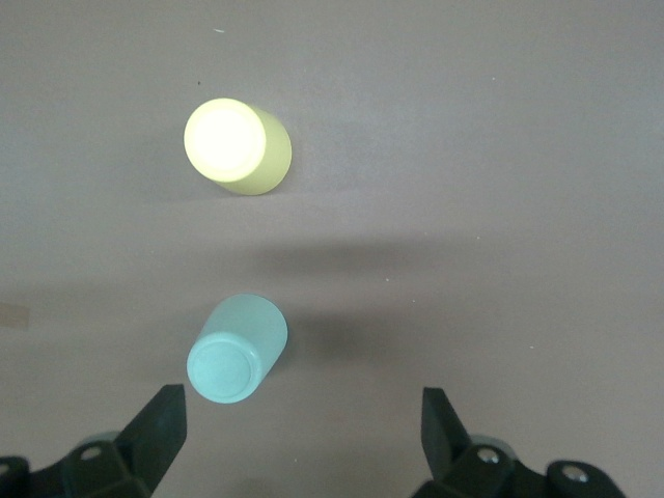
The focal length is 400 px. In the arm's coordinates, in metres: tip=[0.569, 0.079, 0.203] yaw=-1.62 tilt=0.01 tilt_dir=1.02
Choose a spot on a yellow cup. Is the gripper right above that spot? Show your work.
Yellow cup: at (236, 144)
Going straight down, the gripper lands at: (322, 289)
Offset right in the picture: about -0.053 m
Offset up in the picture: about 0.120 m
Picture right, in the arm's axes = (cos(yaw), sin(yaw)) = (cos(-1.62), sin(-1.62)) = (-0.049, -0.999)
Picture up, in the arm's axes = (-sin(yaw), cos(yaw)) = (0.999, -0.049)
Move = offset right * picture right + offset up * picture up = -0.053 * (-0.049, -0.999) + 0.120 * (0.999, -0.049) = (0.122, 0.047) m
New position = tip + move = (0.569, 0.079) + (0.122, 0.047) = (0.691, 0.126) m
Distance to move = sqrt(0.122^2 + 0.047^2) = 0.131 m
Lined up (within 0.02 m)? 0.131 >= 0.02, so no
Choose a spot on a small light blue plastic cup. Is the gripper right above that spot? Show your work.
Small light blue plastic cup: at (241, 341)
Going straight down, the gripper lands at: (322, 289)
Offset right in the picture: about -0.057 m
Offset up in the picture: about -0.020 m
Picture right, in the arm's axes = (cos(yaw), sin(yaw)) = (cos(-1.62), sin(-1.62)) = (-0.049, -0.999)
Picture up, in the arm's axes = (-sin(yaw), cos(yaw)) = (0.999, -0.049)
Move = offset right * picture right + offset up * picture up = -0.057 * (-0.049, -0.999) + (-0.020) * (0.999, -0.049) = (-0.017, 0.058) m
New position = tip + move = (0.569, 0.079) + (-0.017, 0.058) = (0.552, 0.137) m
Distance to move = sqrt((-0.017)^2 + 0.058^2) = 0.060 m
Lined up (within 0.02 m)? 0.060 >= 0.02, so no
